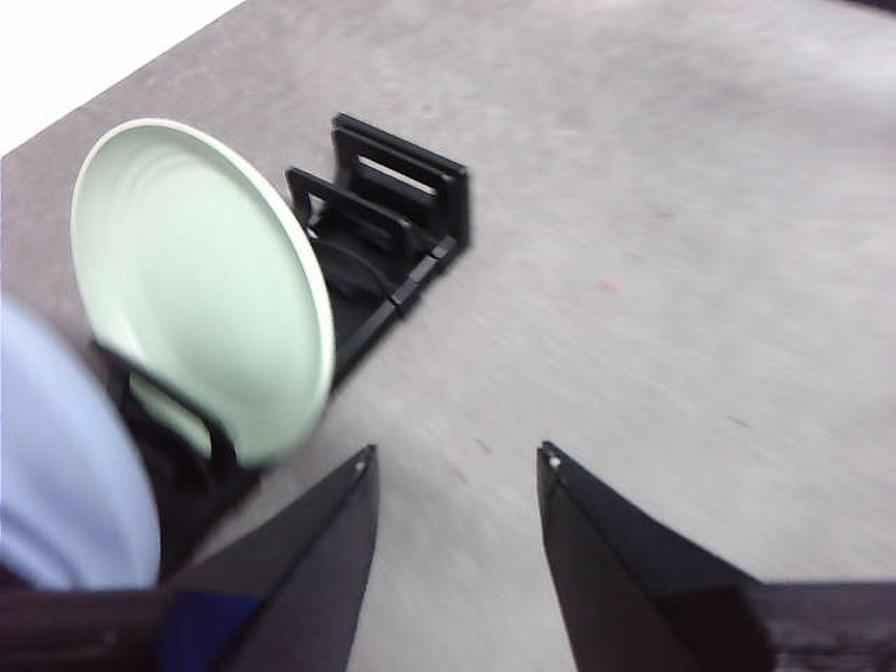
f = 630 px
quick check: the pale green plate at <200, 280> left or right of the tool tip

left

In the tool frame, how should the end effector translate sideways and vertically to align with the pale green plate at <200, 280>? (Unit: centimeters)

15.1 to the left, 2.8 down

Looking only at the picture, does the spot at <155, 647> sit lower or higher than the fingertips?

lower

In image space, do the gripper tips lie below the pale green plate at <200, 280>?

yes

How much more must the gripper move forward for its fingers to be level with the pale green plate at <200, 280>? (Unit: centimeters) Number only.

24.6

